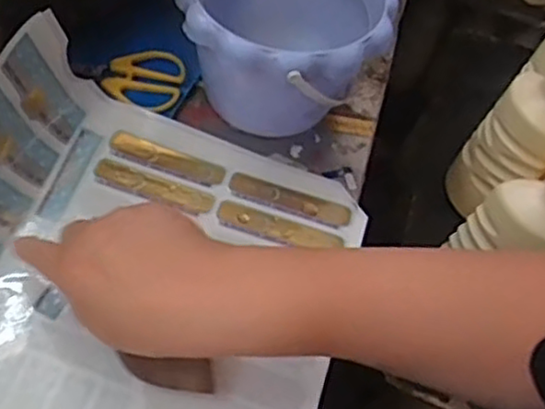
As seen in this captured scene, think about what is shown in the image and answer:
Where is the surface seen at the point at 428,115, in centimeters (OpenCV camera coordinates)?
(25.0, -14.5, 116.6)

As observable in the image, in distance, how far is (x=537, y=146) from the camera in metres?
0.776

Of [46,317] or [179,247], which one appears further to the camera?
[46,317]

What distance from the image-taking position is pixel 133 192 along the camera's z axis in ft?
1.714

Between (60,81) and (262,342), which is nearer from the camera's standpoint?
(262,342)

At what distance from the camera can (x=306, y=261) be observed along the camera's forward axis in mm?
382

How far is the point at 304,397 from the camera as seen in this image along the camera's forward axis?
460 mm

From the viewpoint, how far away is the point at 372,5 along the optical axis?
0.539 metres

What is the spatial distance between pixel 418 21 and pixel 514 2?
0.519ft

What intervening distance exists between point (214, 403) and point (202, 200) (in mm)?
155

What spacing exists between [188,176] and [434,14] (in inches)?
34.74

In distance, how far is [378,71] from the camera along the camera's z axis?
2.104 ft

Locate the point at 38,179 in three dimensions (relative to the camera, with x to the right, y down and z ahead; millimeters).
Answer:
(-177, -19, 512)

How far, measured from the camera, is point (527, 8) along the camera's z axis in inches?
48.21

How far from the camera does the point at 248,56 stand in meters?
0.471

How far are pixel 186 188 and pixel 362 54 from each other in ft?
0.532

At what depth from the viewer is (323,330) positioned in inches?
15.03

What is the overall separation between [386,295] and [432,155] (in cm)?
85.2

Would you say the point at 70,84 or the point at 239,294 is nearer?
the point at 239,294

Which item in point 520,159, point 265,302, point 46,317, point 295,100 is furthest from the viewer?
point 520,159

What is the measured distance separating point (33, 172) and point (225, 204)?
147mm

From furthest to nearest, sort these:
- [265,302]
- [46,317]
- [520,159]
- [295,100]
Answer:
[520,159]
[295,100]
[46,317]
[265,302]

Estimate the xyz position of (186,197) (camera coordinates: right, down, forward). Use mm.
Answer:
(-66, -5, 527)
